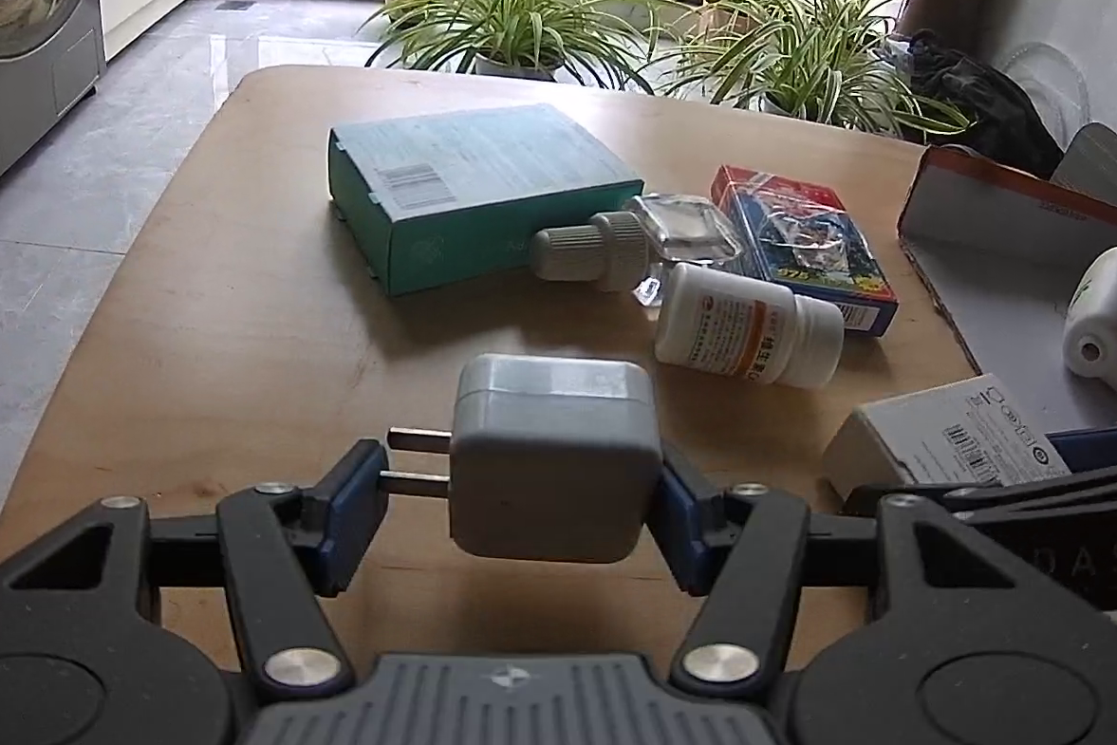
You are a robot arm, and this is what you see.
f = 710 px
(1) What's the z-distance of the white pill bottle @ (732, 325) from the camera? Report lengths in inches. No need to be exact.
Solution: 8 in
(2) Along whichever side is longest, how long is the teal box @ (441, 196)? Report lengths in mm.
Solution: 103 mm
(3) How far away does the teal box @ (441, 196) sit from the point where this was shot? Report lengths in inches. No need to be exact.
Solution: 9 in
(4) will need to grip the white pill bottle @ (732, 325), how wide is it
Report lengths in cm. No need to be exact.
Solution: 3 cm
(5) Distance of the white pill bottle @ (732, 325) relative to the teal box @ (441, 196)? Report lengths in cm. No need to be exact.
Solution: 10 cm
